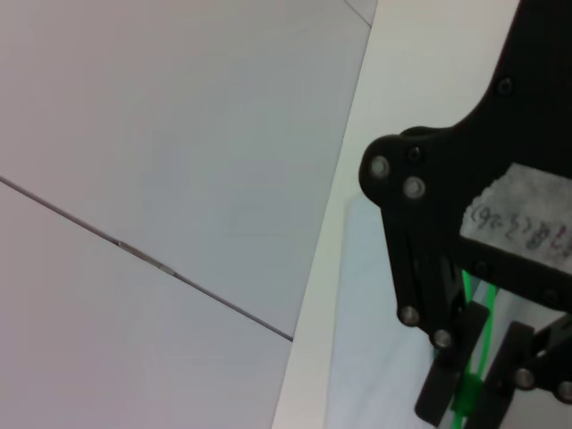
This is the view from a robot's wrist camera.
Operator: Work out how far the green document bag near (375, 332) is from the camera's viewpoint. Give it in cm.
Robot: Roughly 39.2 cm.
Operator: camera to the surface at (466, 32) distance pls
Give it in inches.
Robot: 19.9 in or so.
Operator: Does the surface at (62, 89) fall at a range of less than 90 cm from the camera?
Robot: Yep
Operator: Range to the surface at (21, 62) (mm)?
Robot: Roughly 358 mm.
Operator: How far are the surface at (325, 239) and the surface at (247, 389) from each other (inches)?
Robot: They're about 6.1 in apart.
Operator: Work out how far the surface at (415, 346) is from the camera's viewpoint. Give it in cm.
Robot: Somewhere near 35.5 cm.
